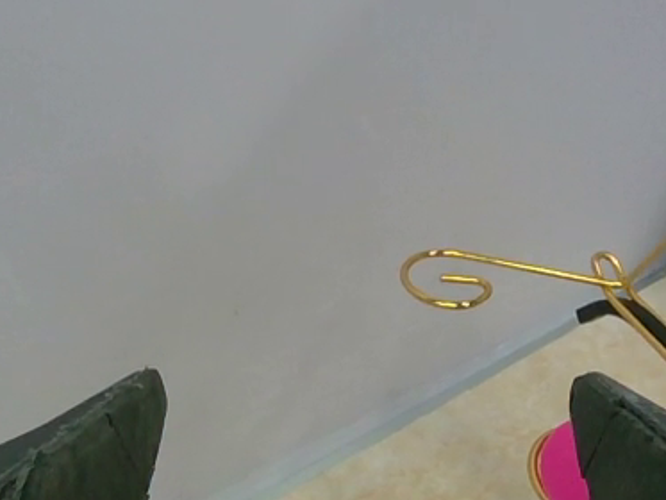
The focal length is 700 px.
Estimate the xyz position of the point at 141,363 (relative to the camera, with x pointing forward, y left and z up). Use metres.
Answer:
(0.485, 0.132, -0.079)

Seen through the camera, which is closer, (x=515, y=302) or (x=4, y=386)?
(x=4, y=386)

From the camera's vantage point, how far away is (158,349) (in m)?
0.487

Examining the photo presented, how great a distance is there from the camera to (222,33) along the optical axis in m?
0.400

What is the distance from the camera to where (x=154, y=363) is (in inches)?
19.36

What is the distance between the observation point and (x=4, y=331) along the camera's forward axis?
412 millimetres

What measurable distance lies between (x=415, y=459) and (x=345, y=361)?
0.389ft

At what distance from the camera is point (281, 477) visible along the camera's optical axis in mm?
619

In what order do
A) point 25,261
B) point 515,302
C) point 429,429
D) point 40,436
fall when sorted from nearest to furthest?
point 40,436 < point 25,261 < point 429,429 < point 515,302

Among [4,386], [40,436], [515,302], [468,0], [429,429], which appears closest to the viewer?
[40,436]

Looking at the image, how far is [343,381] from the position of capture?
632 mm

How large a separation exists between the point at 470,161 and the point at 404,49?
13.4 centimetres

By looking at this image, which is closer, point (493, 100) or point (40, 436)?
point (40, 436)

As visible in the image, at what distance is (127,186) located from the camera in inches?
16.26

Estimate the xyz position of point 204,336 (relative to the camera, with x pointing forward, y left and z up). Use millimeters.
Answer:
(508, 93, -63)

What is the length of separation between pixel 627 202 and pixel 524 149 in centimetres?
22.9

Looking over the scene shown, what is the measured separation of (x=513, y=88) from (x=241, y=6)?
0.258m

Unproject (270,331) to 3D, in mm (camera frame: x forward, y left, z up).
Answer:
(545, 48, -64)

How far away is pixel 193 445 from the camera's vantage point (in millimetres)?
558

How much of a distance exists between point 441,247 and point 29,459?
1.768 ft

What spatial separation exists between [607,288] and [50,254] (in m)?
0.325

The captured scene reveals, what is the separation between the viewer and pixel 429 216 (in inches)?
23.06

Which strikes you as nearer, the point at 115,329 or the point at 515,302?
the point at 115,329
